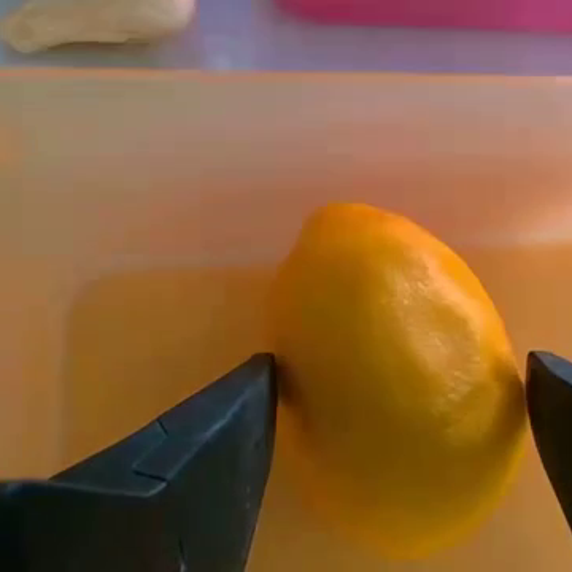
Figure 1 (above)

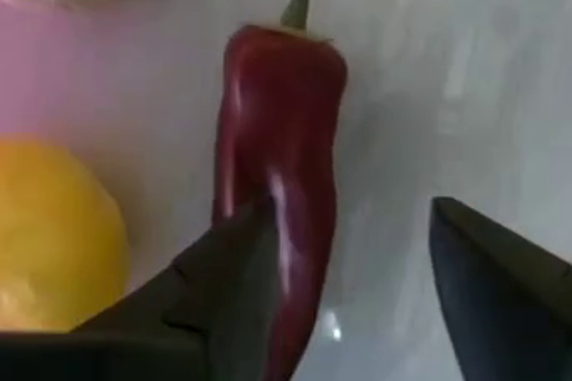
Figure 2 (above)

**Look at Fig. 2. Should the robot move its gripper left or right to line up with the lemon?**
left

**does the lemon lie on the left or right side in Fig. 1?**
right

